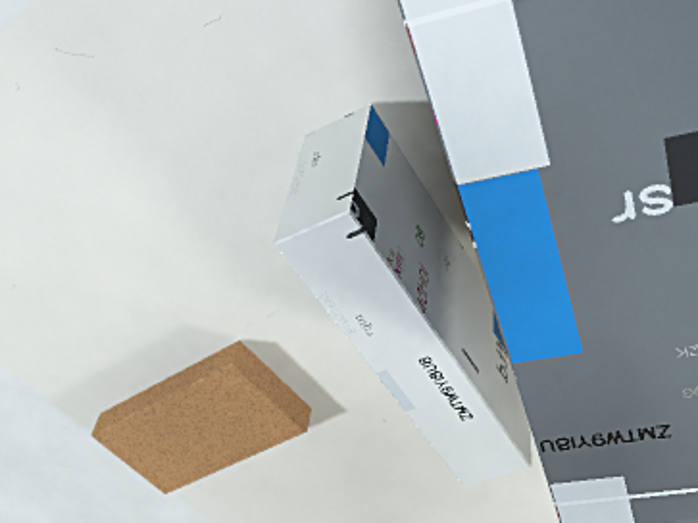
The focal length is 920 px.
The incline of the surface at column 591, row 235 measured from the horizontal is 0°.
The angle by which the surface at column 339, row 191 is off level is 90°.
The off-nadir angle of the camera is 39°.
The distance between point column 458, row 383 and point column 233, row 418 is 6 in.
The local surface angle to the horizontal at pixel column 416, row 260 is 90°.
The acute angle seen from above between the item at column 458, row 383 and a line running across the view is 59°.
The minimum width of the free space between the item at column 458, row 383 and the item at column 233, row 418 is 4 in.
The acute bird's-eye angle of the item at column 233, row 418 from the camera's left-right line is 38°.
